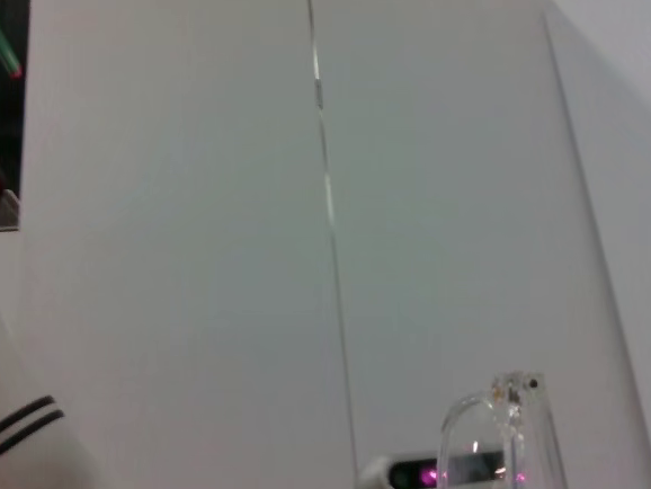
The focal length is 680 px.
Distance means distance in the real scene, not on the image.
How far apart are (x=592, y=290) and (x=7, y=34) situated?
3.212m

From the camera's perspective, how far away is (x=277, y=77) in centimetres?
92.7

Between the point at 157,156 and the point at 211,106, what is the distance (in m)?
0.100

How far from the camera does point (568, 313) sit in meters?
0.835

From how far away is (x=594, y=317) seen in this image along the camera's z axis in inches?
32.92

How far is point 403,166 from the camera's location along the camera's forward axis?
0.888 m

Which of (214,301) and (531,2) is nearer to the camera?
(214,301)

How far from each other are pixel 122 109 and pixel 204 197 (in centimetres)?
16.8

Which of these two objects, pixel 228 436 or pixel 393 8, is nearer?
pixel 228 436

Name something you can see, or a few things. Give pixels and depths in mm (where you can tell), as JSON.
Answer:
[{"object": "clear glasses", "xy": [495, 434]}, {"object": "white panelled wall", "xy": [292, 198], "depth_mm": 858}]

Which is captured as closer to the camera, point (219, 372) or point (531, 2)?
point (219, 372)

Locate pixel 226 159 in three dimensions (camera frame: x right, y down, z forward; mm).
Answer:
(-126, -109, 873)

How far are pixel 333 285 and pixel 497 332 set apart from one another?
0.203 m

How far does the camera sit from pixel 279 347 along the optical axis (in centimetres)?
79.1

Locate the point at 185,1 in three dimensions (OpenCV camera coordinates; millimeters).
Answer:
(-197, -342, 966)

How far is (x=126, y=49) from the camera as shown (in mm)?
927

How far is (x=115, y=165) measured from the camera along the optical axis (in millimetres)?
860

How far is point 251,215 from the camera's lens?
0.846 meters
